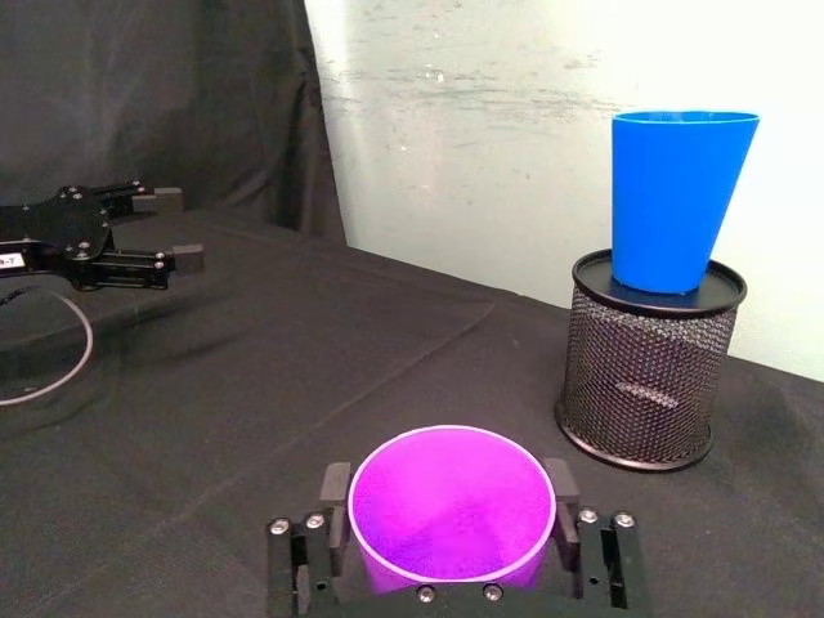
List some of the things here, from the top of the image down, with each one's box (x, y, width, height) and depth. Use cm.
blue cup: [613, 111, 147, 183]; 22.1 cm
black mesh pen holder: [556, 250, 191, 221]; 24.8 cm

